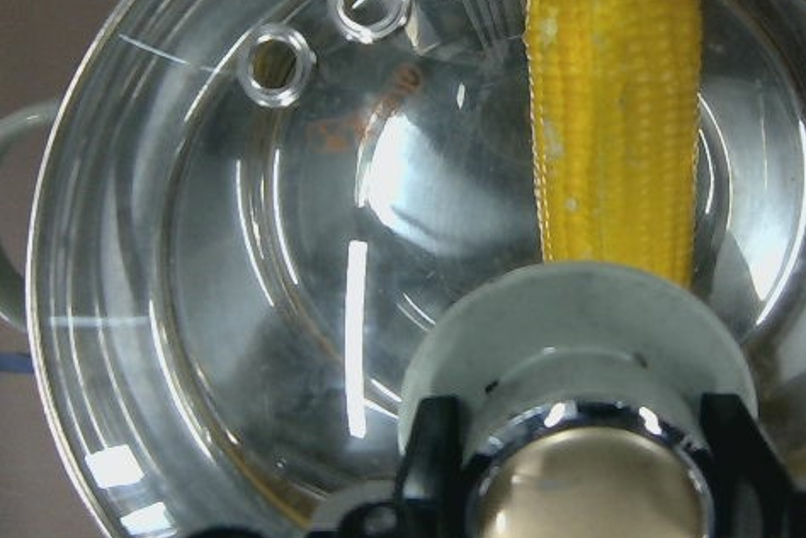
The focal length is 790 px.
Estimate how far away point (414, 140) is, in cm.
27.5
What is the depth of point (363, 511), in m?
0.111
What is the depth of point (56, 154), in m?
0.173
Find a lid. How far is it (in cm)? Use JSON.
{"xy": [196, 309], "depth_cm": 21.3}
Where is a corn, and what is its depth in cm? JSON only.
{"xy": [611, 121], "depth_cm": 21.9}
